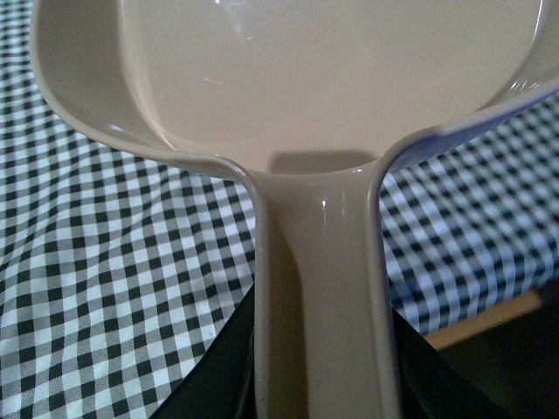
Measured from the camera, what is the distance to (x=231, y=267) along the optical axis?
29.5cm

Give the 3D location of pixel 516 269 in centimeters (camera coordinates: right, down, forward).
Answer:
(20.6, 4.8, 29.9)

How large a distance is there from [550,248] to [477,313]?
0.092 meters

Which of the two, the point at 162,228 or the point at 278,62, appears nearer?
the point at 278,62

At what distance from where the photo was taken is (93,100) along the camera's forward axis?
0.519 feet

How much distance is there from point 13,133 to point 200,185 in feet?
0.720

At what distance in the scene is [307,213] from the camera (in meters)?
0.093

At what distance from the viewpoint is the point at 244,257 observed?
11.79 inches

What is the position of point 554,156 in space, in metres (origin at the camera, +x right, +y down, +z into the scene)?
(0.283, -0.059, 0.355)

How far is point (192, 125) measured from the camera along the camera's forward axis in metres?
0.175

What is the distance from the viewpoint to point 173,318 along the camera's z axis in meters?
0.272

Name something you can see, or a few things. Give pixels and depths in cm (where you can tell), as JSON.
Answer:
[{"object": "wooden bed rail", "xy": [488, 319]}, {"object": "pale beige dustpan", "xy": [333, 78], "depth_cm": 16.7}, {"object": "sheet", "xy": [105, 262], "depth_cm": 29.1}]

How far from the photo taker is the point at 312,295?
84 millimetres

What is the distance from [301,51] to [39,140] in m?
0.328

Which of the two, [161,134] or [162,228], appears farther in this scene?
[162,228]

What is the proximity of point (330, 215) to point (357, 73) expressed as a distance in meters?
0.104

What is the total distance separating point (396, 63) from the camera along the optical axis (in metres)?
0.163

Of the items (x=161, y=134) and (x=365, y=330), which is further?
(x=161, y=134)
